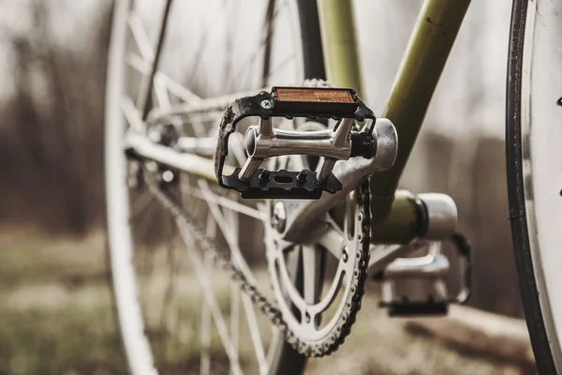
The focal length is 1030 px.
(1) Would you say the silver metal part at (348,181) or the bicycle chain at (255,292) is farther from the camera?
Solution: The bicycle chain.
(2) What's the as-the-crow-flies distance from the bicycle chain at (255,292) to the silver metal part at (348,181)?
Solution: 30.8 centimeters.
